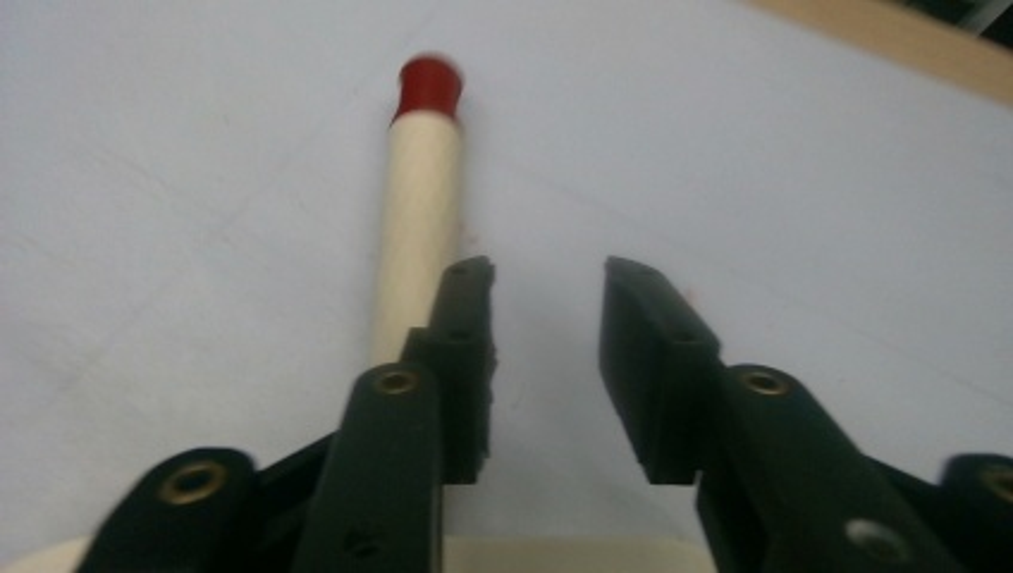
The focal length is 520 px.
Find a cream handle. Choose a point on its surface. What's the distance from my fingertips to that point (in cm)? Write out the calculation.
Where the fingertips would meet: at (546, 316), depth: about 11.2 cm
Cream handle: at (419, 204), depth: about 15.3 cm
Ahead = object depth - fingertip depth = 15.3 - 11.2 = 4.1 cm
Right of the fingertips: about -3.4 cm
Down from the fingertips: about -3.1 cm
Distance = sqrt(ahead^2 + right^2 + down^2) = sqrt(4.1^2 + (-3.4)^2 + (-3.1)^2) = 6.2 cm
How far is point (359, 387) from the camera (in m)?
0.07
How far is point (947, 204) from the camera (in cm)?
20.4
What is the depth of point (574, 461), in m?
0.14
